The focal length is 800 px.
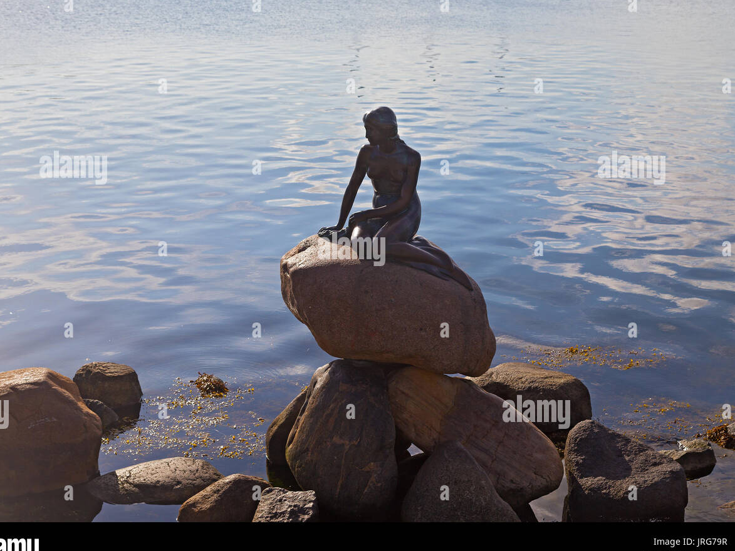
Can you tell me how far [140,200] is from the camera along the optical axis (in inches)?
832

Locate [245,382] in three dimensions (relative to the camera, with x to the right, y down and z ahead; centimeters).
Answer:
(-188, 165, 1226)

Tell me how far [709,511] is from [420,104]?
24.9 m

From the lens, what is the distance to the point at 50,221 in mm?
19431

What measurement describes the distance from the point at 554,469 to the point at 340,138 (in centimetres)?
1905

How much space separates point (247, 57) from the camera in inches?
1708

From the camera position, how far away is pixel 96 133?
91.5ft

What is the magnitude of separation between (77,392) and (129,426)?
1101mm

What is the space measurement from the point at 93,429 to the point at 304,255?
3.37 meters

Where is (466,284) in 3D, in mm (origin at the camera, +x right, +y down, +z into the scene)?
(1165, 107, 9431)

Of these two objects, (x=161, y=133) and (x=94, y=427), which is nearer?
(x=94, y=427)

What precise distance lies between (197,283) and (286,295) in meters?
6.60

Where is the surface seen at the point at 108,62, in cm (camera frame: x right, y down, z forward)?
(-1369, -1123, 4193)

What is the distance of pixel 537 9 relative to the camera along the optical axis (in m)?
58.1

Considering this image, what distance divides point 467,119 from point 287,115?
22.3 feet

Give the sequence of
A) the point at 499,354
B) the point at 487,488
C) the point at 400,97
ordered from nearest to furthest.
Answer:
1. the point at 487,488
2. the point at 499,354
3. the point at 400,97

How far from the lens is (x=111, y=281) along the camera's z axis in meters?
16.2

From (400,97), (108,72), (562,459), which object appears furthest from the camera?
(108,72)

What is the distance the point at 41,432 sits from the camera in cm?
937

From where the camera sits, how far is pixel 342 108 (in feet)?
101

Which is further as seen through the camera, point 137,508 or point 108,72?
point 108,72

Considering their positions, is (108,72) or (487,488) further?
(108,72)

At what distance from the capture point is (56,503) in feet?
30.1
